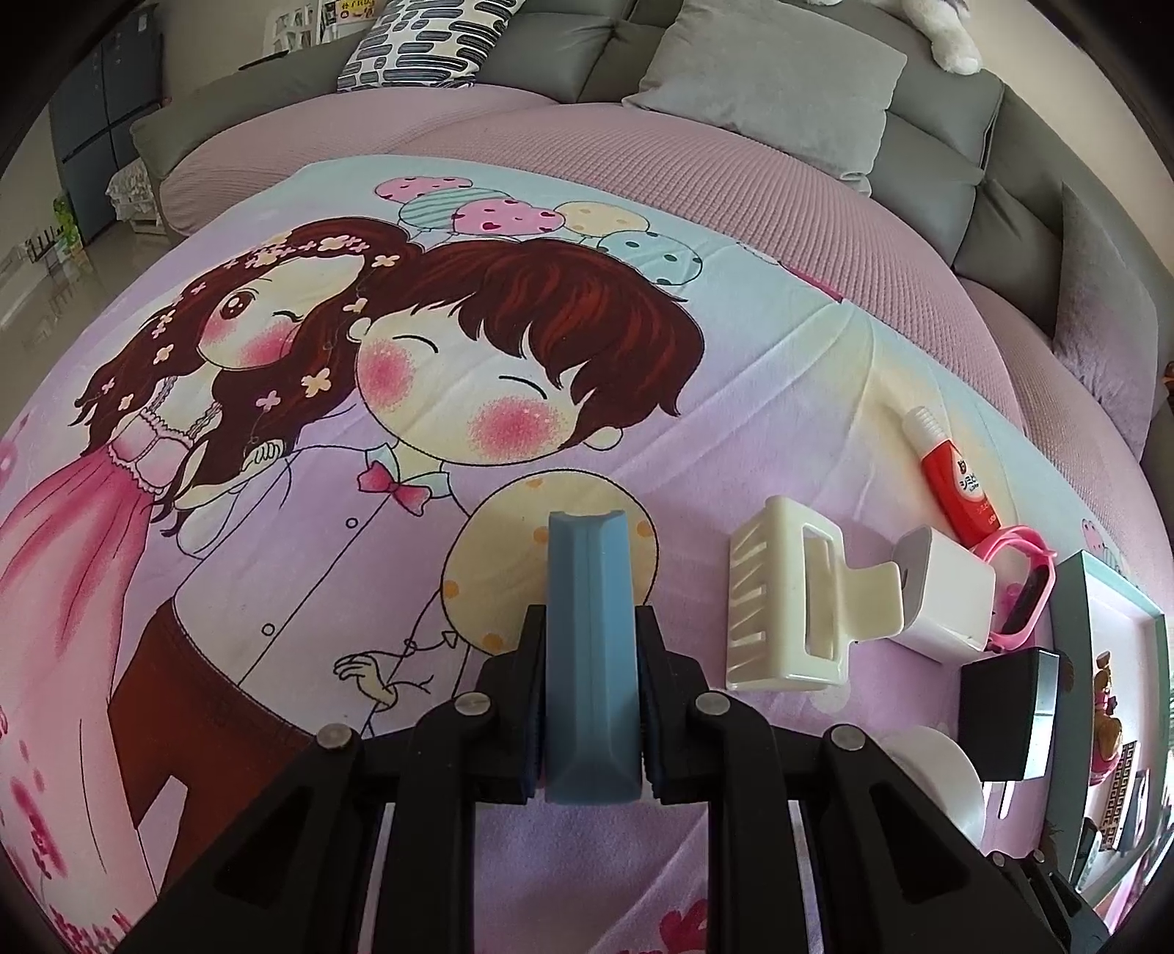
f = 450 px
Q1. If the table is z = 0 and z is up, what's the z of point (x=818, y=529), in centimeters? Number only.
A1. 2.4

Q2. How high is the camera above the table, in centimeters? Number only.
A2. 12.2

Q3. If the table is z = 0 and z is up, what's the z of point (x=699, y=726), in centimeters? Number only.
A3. 4.3

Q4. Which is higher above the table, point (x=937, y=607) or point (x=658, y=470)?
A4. point (x=937, y=607)

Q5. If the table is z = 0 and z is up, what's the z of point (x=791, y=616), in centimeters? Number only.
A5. 2.8

